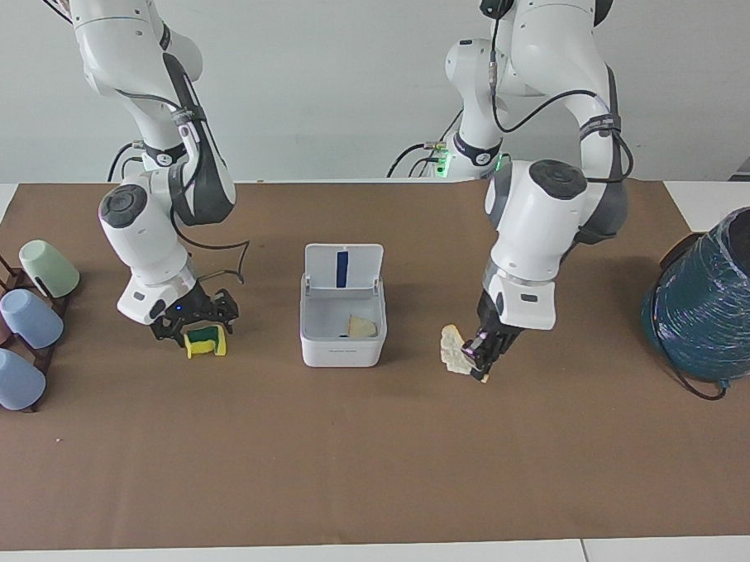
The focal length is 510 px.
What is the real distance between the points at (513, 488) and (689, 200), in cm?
88.3
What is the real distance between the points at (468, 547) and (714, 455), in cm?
47.3
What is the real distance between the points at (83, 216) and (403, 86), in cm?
114.4
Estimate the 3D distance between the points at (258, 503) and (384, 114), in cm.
144.9
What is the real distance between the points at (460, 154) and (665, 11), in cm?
90.4
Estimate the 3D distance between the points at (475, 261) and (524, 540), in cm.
54.7
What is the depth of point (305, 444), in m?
0.87
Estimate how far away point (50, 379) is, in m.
0.92
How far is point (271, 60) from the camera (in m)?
1.66
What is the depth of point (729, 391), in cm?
94.4
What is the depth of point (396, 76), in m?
1.73
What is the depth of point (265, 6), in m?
1.51
